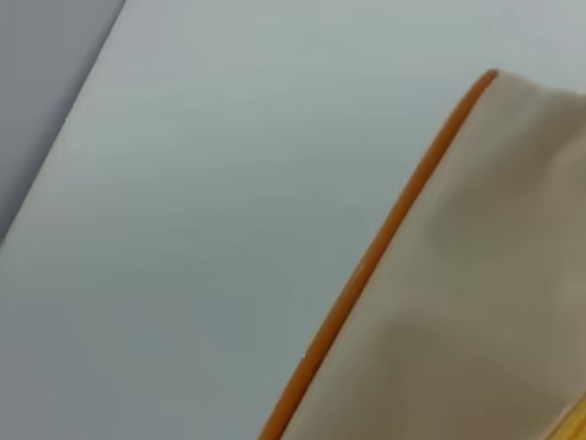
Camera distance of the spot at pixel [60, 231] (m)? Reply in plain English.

Close to 0.543 m.

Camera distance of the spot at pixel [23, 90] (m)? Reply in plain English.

Close to 0.603 m.

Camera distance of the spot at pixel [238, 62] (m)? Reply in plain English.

Close to 0.617 m.

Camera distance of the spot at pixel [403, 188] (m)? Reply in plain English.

Close to 0.476 m.

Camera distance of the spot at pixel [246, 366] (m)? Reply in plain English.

Close to 0.423 m.

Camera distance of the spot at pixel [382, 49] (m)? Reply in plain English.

Close to 0.573 m.

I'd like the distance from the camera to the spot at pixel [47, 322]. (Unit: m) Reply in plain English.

It's roughly 0.487 m from the lens.

